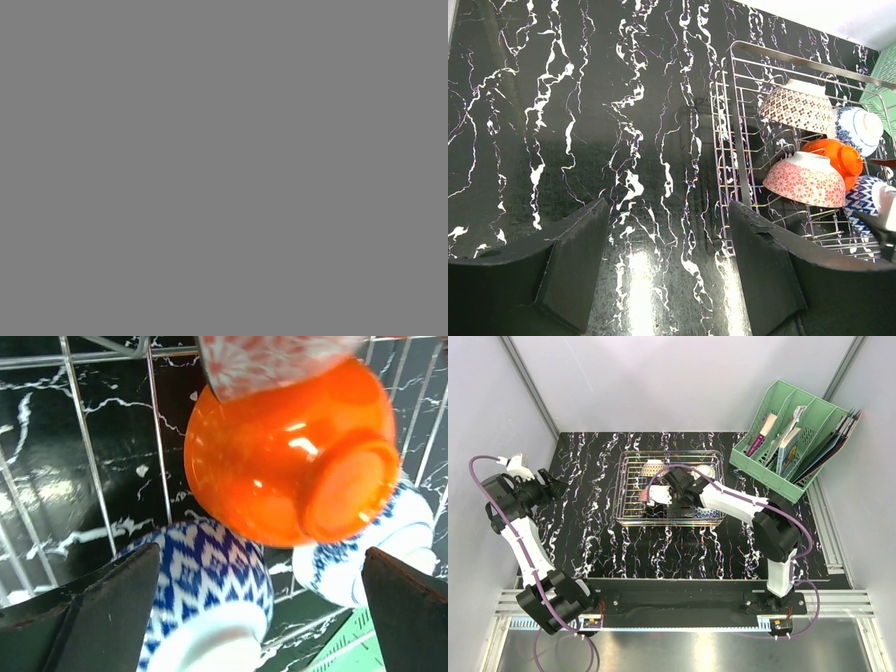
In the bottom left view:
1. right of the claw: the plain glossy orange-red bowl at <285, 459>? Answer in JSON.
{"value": true}
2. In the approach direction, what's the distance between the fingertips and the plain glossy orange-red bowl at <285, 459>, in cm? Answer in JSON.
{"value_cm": 2.2}
